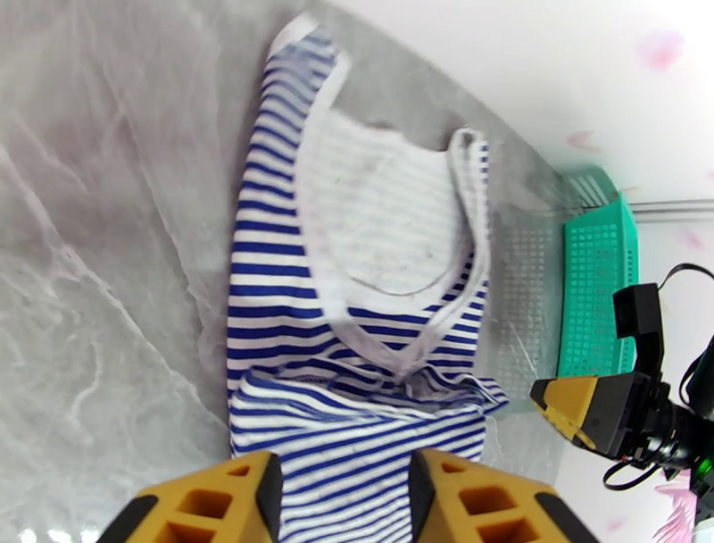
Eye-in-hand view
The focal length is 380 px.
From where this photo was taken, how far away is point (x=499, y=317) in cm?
33.5 centimeters
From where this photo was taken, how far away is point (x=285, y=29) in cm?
18.0 centimeters
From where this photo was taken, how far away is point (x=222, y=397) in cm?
16.5 centimeters
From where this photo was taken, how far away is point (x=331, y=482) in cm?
18.1 centimeters
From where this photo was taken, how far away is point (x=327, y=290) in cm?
19.9 centimeters
